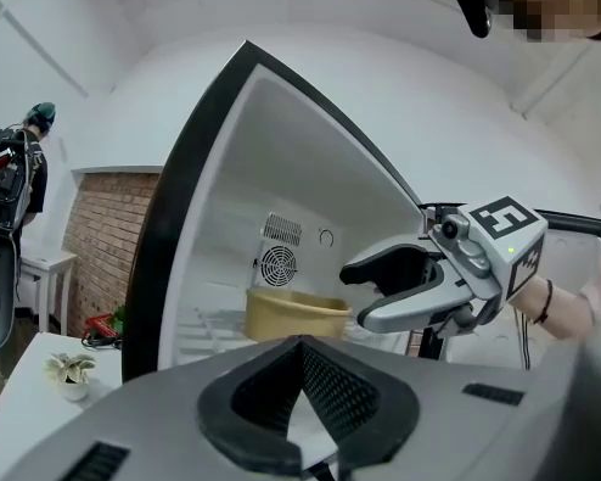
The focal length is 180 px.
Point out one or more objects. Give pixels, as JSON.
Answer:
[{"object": "small potted plant", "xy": [72, 370]}, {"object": "white counter", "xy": [20, 432]}]

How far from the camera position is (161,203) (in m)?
0.084

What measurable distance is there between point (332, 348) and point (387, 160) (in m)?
0.250

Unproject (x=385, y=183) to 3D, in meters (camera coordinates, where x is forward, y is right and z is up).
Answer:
(0.252, 0.125, 0.085)

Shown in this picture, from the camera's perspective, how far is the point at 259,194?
0.340 m

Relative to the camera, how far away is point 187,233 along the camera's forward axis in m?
0.093

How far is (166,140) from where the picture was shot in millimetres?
838

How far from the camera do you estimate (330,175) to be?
264 mm

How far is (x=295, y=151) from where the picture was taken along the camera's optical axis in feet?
0.718

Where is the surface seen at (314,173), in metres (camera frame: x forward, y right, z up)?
(0.263, 0.021, 0.100)

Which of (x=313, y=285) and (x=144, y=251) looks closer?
(x=144, y=251)

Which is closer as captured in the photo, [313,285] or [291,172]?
[291,172]

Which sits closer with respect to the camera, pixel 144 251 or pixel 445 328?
pixel 144 251

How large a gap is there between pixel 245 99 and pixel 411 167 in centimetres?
82.9

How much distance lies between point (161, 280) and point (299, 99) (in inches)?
7.14

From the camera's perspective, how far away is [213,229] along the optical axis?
0.963 ft

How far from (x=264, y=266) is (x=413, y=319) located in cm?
26.7

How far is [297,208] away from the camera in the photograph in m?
0.396
